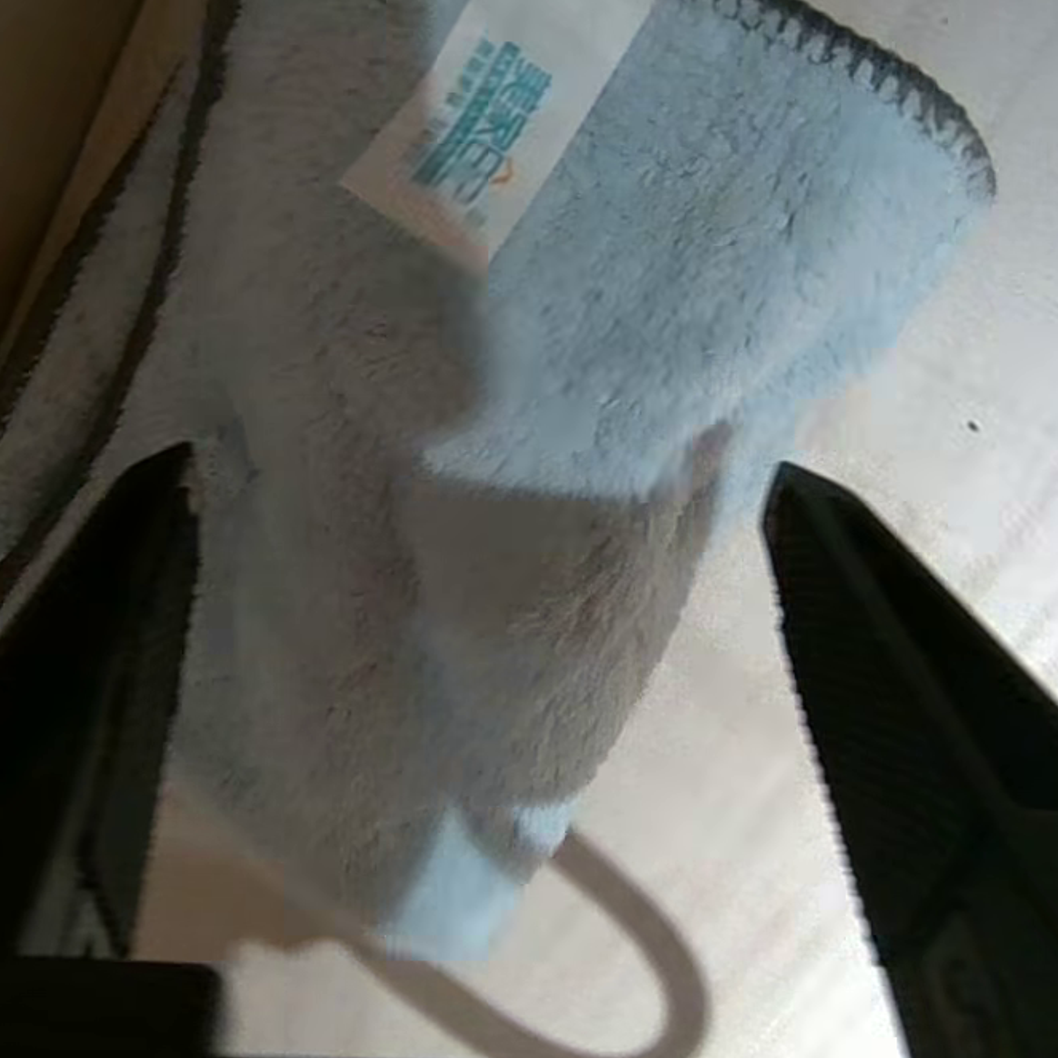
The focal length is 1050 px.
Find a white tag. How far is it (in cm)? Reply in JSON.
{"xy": [453, 168], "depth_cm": 13.1}
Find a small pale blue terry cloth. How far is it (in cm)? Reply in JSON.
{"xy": [489, 439], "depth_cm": 13.9}
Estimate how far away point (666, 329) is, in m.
0.131
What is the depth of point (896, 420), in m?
0.169
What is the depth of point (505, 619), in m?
0.147
